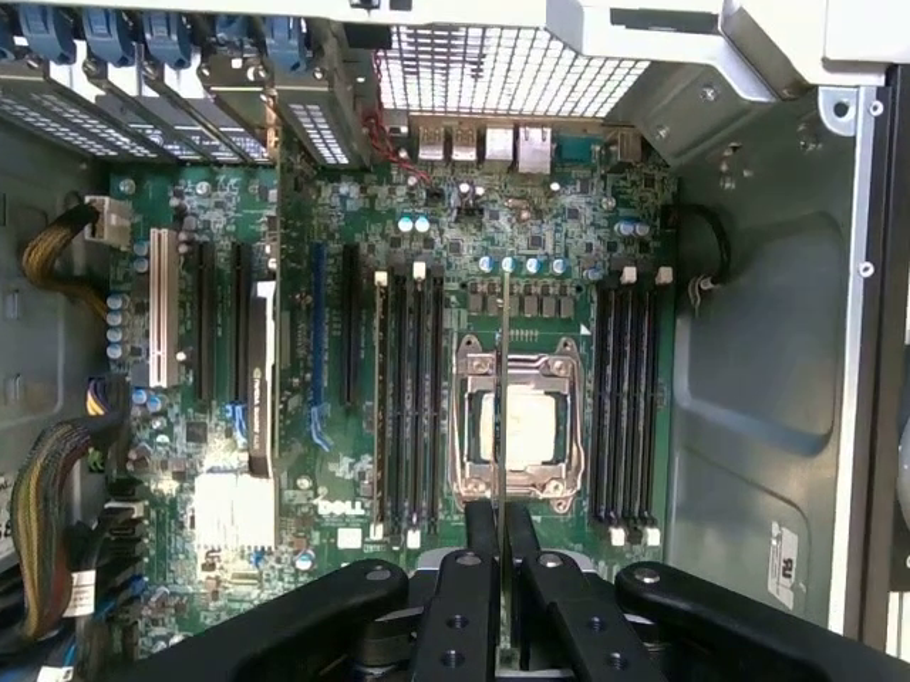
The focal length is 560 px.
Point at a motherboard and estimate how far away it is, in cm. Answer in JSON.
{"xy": [317, 330], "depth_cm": 31.4}
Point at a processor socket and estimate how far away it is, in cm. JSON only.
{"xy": [545, 453], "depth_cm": 31.8}
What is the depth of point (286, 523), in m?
0.321
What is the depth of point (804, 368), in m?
0.209
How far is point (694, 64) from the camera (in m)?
0.187
